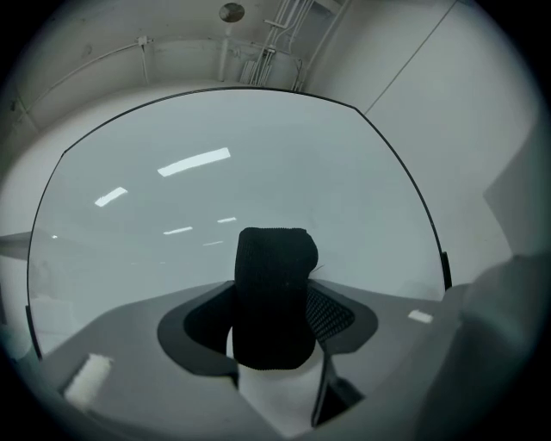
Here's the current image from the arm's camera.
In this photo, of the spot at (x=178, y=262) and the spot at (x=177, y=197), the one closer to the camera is the spot at (x=178, y=262).
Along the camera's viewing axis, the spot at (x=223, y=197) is 14.2 centimeters out.
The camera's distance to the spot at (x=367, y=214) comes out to 17.1 centimeters.
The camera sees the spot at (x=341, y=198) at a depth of 17.1 centimeters.
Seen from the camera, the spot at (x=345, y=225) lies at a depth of 15.7 centimeters.
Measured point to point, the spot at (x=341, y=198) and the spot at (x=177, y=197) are 21.2 centimeters apart.
